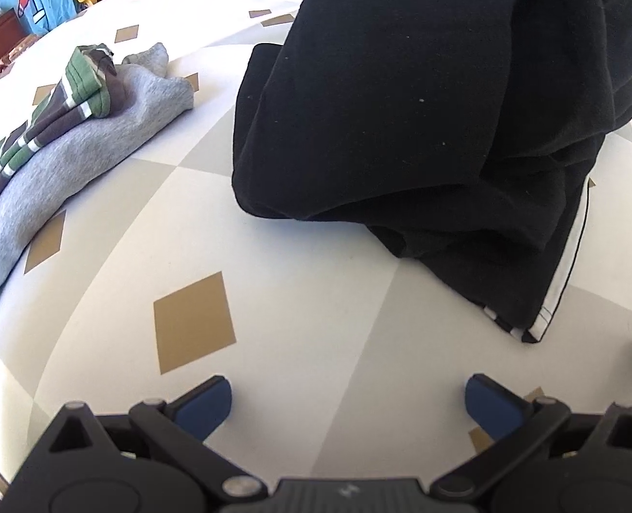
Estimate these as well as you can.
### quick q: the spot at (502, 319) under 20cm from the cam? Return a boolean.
true

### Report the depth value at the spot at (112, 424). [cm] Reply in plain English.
8.0cm or so.

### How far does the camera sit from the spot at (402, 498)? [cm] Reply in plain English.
Estimated at 5.0cm.

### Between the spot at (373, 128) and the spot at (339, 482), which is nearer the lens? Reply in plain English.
The spot at (339, 482) is closest.

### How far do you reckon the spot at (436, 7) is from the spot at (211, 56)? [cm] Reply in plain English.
Looks like 33.2cm.

